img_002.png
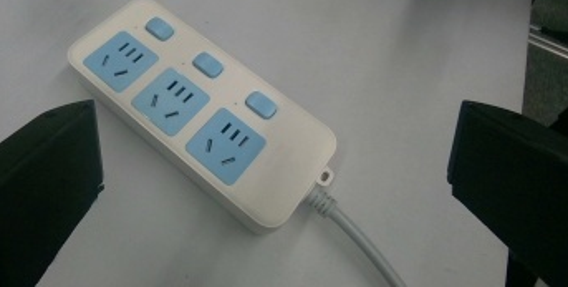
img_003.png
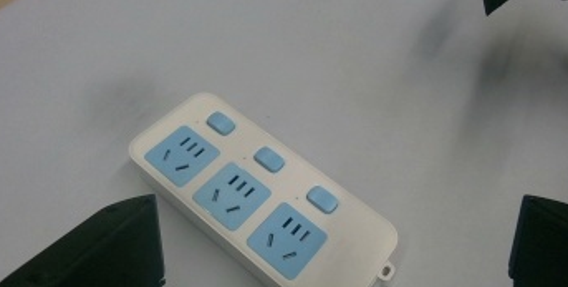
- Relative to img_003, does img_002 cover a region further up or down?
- Down
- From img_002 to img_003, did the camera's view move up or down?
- Up
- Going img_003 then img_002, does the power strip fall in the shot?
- No
